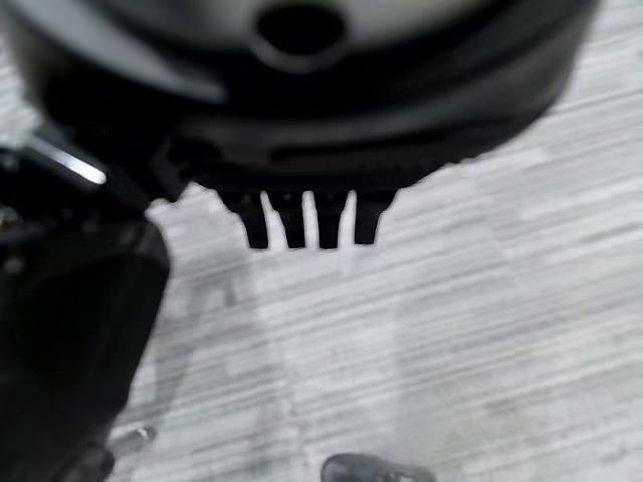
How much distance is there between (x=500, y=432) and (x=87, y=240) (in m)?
0.659

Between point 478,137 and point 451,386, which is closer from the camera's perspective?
point 478,137

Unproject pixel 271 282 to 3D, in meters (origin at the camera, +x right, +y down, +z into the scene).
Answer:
(-0.101, 0.066, 0.632)

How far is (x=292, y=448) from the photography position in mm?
539

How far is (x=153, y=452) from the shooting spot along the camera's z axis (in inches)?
21.74

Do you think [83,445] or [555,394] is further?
[555,394]

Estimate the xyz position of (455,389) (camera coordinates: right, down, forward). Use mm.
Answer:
(243, 247, 543)

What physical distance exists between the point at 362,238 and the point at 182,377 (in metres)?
0.591

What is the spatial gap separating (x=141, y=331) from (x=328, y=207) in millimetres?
78

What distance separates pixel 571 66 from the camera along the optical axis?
7.4cm

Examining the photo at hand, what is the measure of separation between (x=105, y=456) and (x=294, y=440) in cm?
55.1

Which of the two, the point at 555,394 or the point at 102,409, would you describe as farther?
the point at 555,394

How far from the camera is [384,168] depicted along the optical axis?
0.072 meters

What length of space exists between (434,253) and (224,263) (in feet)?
1.456

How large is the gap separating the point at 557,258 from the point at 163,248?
0.728 meters

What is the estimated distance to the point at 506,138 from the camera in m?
0.068

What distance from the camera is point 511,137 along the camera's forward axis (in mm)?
68

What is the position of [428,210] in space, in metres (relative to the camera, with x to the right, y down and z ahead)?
(0.234, -0.088, 0.653)

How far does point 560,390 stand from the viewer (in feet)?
1.740

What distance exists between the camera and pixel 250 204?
0.112m

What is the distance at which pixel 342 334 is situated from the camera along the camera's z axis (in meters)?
0.590
